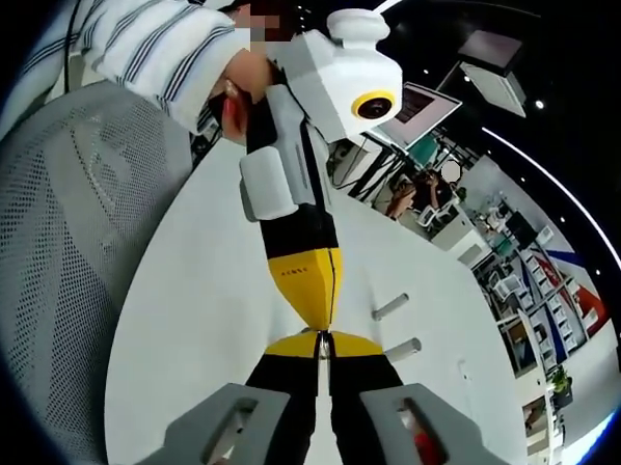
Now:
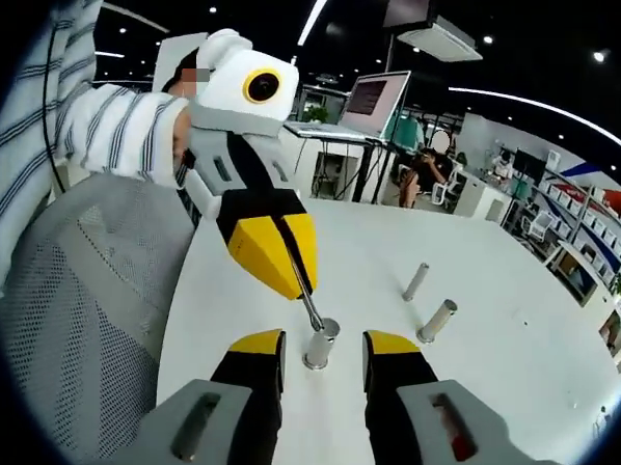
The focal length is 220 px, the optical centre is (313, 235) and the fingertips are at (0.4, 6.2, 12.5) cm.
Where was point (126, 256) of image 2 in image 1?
[109, 168]
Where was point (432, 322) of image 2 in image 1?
[394, 351]
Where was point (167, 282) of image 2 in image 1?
[147, 219]
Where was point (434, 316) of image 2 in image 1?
[398, 346]
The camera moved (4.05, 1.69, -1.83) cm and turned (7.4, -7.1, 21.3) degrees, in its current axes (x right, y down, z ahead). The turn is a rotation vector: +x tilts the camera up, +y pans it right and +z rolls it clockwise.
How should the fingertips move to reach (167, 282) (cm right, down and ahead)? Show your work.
Same point in image 1: (147, 219)
Lens distortion: noticeable, but triangulation still works here
Corrected for the turn = (147, 219) rotated by (-7.4, 7.1, -21.3) degrees = (194, 300)
Parallax in x = 194 - 167 = 27 px
Pixels from centre = 194 - 313 = -119 px
Depth = (focal length × move right - pixels from centre × move ahead) / parallax = (220 × 4.05 - (-119) × (-1.83)) / 27 = (891 - 217.77) / 27 = 673.23 / 27 = 24.9 cm
Right of the camera ≈ -19.9 cm
Down from the camera ≈ 6.5 cm
Offset = (right, down, depth) - fingertips = (-19.9, 6.5, 24.9) - (0.4, 6.2, 12.5) = (-20.3, 0.3, 12.4) cm
If I closed now, would that point be between the fingertips? no
